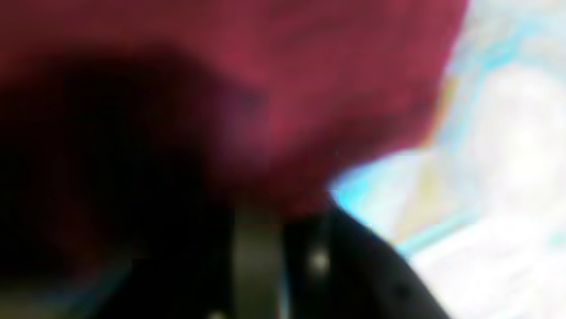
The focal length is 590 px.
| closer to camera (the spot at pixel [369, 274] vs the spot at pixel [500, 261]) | the spot at pixel [369, 274] |
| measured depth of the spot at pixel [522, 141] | 4.9 in |
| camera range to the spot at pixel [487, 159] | 4.9 in |
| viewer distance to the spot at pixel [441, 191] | 4.9 in |
